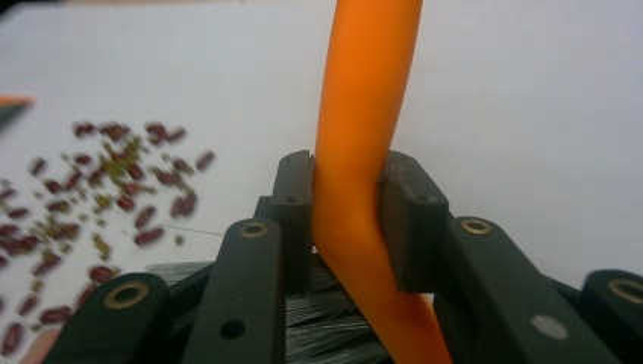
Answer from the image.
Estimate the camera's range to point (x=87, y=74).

33.2 centimeters.

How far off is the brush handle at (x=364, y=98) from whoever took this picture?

Maybe 8.5 centimeters.

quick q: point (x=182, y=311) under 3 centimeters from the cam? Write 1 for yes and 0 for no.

0

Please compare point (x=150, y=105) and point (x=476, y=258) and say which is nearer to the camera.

It looks like point (x=476, y=258) is nearer.

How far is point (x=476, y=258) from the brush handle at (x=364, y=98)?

Looks like 4.7 centimeters.

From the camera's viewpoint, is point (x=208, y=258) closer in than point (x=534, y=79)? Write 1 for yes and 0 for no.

1

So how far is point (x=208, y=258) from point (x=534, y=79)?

I'd say 22.8 centimeters.

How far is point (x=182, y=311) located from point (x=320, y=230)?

About 4.5 centimeters, straight-line.

